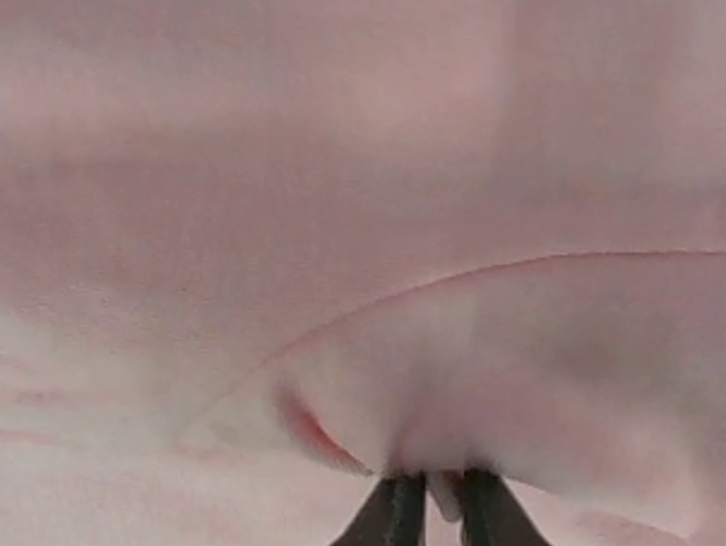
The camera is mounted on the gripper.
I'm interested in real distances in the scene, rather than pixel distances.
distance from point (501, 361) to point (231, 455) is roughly 5.2 cm
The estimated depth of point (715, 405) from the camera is 14.8 cm.
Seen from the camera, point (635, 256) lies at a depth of 14.2 cm.
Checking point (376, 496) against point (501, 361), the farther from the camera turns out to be point (501, 361).
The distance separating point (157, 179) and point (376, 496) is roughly 5.6 cm.
